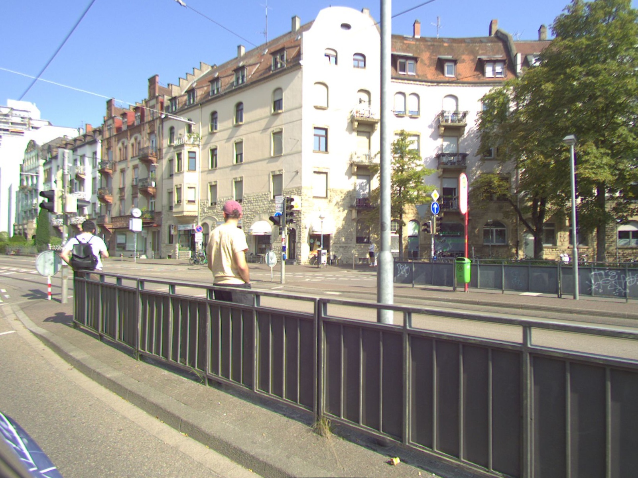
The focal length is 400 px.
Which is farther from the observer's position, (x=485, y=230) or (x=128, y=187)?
(x=128, y=187)

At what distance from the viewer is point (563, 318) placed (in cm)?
823

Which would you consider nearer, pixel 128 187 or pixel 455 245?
pixel 455 245

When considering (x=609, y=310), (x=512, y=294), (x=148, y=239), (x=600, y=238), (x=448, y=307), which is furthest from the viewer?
(x=148, y=239)

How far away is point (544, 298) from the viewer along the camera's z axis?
1011 cm

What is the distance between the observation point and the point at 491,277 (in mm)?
11407

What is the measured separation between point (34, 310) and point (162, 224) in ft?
120

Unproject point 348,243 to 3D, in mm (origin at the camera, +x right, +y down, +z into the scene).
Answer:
(2362, 386, 31581)

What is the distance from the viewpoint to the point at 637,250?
30360 mm

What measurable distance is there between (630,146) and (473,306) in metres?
14.9

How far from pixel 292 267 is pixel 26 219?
7145 centimetres

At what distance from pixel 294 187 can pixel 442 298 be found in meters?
21.7

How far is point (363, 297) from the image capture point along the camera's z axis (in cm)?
1169

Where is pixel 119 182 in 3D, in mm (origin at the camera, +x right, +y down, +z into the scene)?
(-25314, -7039, 51303)

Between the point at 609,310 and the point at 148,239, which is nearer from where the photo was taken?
the point at 609,310

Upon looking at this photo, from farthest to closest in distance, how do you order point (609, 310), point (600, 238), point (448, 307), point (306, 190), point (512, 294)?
point (306, 190), point (600, 238), point (512, 294), point (448, 307), point (609, 310)

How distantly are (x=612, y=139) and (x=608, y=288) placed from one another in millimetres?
13520

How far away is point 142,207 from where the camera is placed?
155 feet

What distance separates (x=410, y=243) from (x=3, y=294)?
2655 centimetres

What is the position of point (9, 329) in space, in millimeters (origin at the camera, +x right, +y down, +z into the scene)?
(-5653, 1606, 7466)

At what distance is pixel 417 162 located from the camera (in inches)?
1296

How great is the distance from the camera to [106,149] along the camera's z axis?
5411 cm

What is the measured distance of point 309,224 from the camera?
30.6 meters
